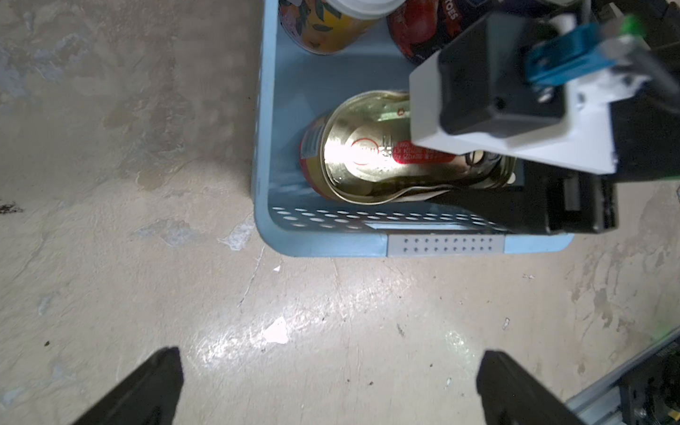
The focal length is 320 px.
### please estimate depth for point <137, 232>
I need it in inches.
About 7.4 in

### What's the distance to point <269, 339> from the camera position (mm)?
About 226 mm

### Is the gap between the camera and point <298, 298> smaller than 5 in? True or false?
False

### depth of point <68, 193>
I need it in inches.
About 6.8 in

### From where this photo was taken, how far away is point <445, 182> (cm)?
About 19.2 cm

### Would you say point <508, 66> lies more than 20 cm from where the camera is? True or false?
False

